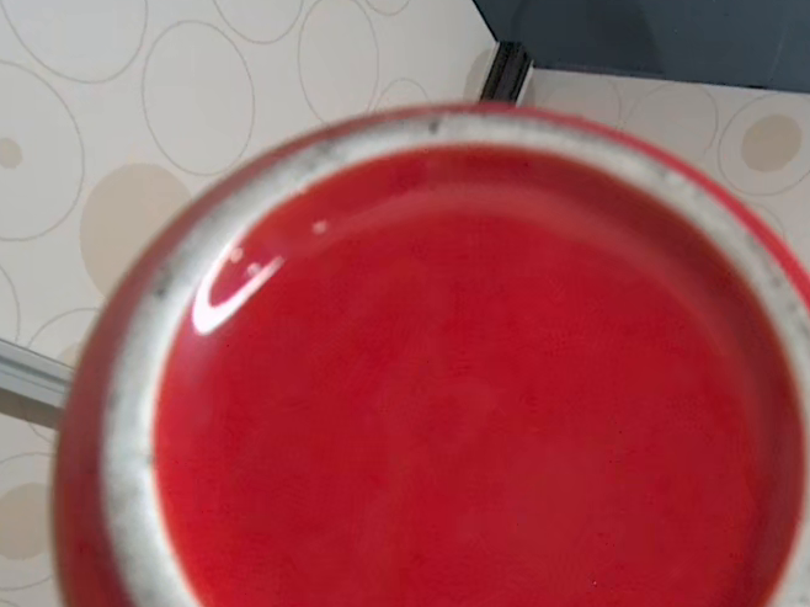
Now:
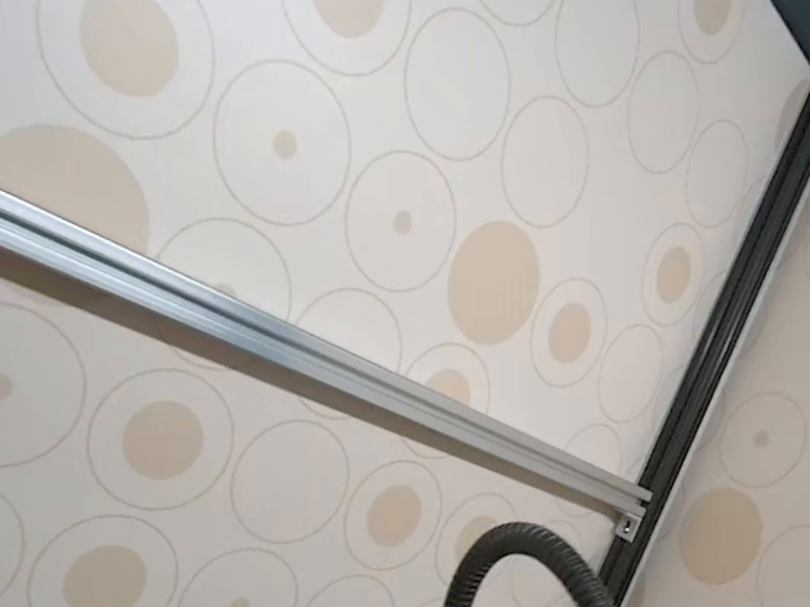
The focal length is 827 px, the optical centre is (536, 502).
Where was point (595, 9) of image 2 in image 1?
out of view
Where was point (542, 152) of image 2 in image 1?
[194, 87]
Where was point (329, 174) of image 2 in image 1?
out of view
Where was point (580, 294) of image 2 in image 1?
hidden
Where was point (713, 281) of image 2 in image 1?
hidden
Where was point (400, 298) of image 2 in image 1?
[12, 250]
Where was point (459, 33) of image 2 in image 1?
out of view
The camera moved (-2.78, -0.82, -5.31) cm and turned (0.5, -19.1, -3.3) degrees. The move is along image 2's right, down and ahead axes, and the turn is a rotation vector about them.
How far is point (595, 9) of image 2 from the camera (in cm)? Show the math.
In image 1: out of view, so can't triangulate
Depth by eye ≈ 73.0 cm
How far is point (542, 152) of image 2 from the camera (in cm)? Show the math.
In image 1: (194, 87)
Lens distortion: small, but non-square pixels can throw off triangulation
Depth by eye ≈ 74.4 cm
